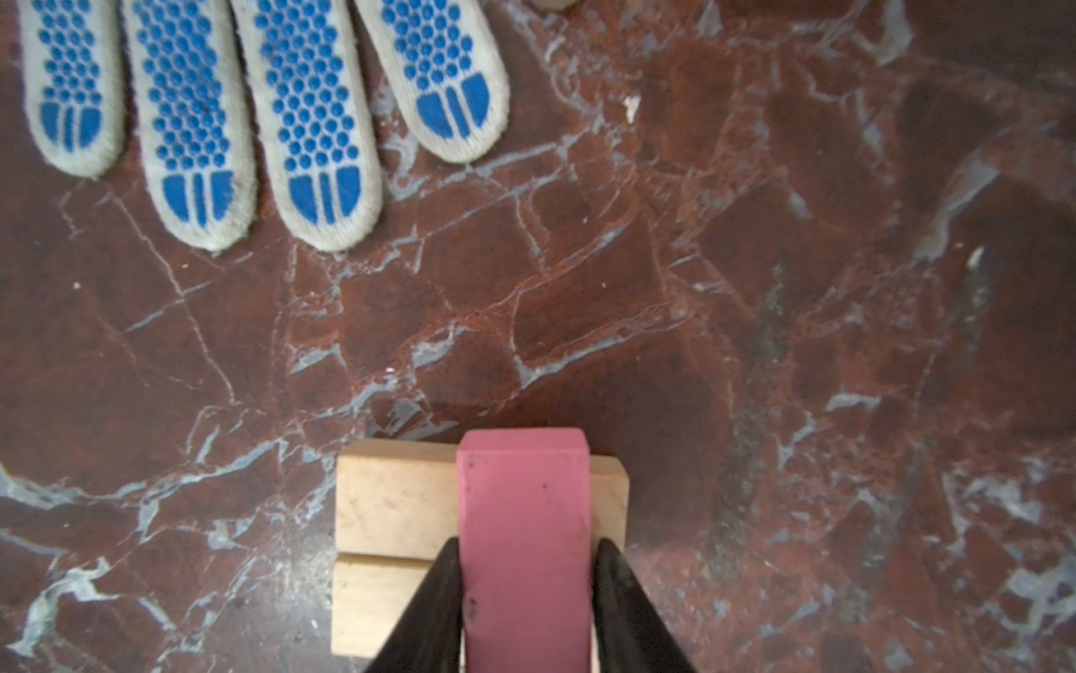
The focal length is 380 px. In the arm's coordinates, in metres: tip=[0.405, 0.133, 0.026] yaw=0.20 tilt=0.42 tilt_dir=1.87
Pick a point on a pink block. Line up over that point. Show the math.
Pink block: at (524, 525)
Going straight down, the gripper lands at: (520, 557)
Error right in the image ≈ 0.002 m
Error up in the image ≈ 0.013 m
Image right, in the arm's axes = (cos(yaw), sin(yaw)) = (cos(0.20), sin(0.20)) = (0.980, 0.199)
Image up, in the arm's axes = (-sin(yaw), cos(yaw)) = (-0.199, 0.980)
Move = error right × image right + error up × image up = 0.002 × (0.980, 0.199) + 0.013 × (-0.199, 0.980) = (-0.001, 0.013) m
Target = tip + move = (0.405, 0.133) + (-0.001, 0.013) = (0.404, 0.146) m
Distance to move = √((-0.001)² + 0.013²) = 0.013 m
Lined up before moving (within 0.02 m)? 0.013 < 0.02, so yes
